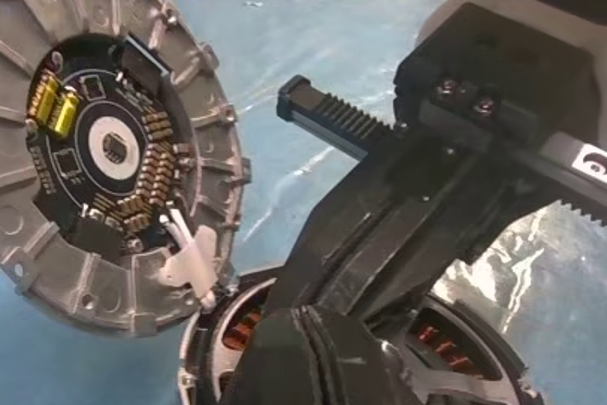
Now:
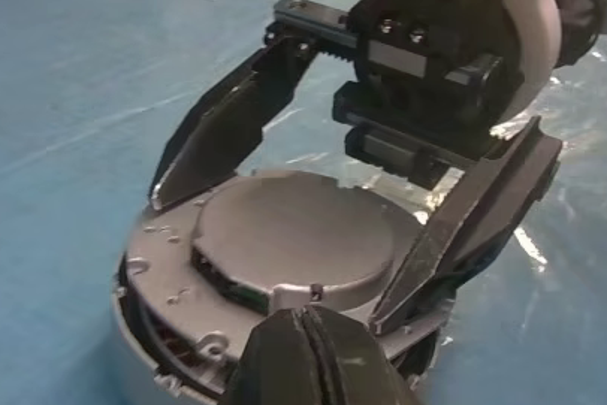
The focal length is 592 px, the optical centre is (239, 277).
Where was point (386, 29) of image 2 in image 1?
moved
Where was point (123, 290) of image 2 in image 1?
moved
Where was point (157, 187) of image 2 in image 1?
moved
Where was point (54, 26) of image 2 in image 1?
hidden
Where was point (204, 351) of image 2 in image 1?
out of view
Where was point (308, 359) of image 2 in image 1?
on the gripper
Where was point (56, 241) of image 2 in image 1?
hidden
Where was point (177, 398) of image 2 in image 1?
out of view
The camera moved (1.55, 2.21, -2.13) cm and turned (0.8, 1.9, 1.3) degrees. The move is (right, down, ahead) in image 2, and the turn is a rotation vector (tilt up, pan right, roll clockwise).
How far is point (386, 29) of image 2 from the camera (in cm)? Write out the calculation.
Same point in image 1: it moved, so can't triangulate
Depth by eye ≈ 16.2 cm
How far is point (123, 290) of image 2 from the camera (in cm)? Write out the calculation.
Same point in image 1: it moved, so can't triangulate
Depth by eye ≈ 15.3 cm
